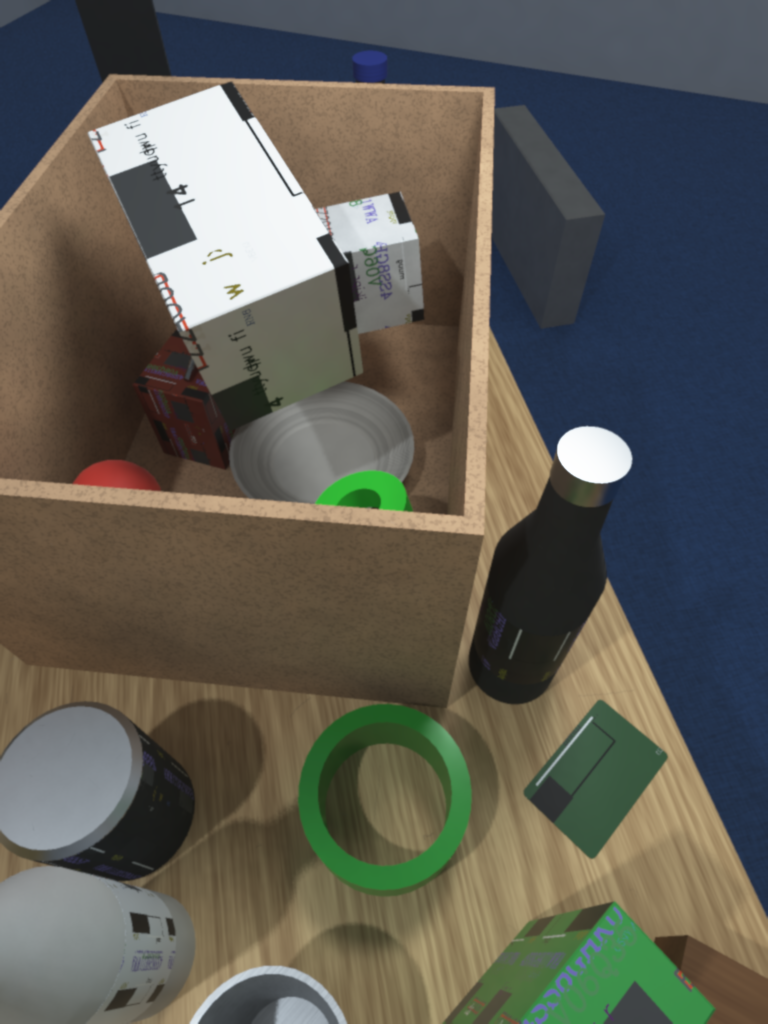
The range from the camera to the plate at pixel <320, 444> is 563 mm.
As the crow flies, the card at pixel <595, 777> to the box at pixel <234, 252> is 380 mm.
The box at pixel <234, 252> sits 333 mm from the camera.
